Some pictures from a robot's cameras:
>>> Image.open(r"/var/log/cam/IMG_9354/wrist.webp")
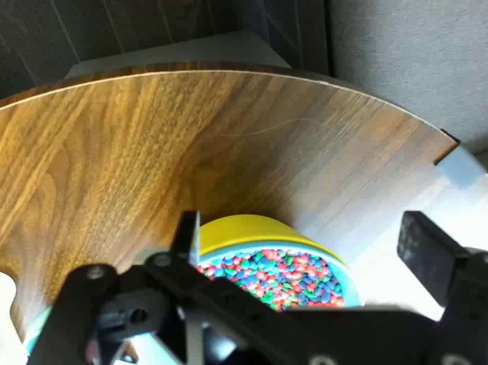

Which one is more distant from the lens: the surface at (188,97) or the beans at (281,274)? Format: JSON {"value": "beans at (281,274)"}
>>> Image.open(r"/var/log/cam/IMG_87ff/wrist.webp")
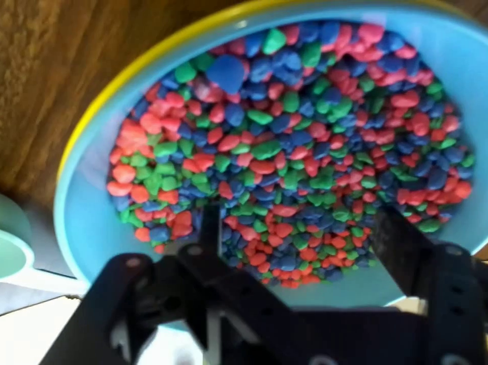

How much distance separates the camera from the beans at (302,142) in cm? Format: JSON {"value_cm": 15}
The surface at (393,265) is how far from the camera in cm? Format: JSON {"value_cm": 15}
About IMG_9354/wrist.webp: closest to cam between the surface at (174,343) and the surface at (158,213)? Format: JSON {"value": "surface at (174,343)"}
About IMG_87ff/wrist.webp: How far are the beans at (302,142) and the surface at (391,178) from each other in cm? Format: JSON {"value_cm": 5}
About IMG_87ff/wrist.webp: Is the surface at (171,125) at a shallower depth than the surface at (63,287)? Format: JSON {"value": true}
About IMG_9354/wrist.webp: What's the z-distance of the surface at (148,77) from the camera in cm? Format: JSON {"value_cm": 24}
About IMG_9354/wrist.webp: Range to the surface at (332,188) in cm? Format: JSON {"value_cm": 32}
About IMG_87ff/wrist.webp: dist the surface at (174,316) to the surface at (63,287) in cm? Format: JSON {"value_cm": 20}
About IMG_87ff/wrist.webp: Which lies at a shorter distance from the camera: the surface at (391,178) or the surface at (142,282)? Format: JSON {"value": "surface at (142,282)"}
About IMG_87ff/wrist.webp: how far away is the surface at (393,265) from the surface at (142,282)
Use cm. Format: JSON {"value_cm": 10}
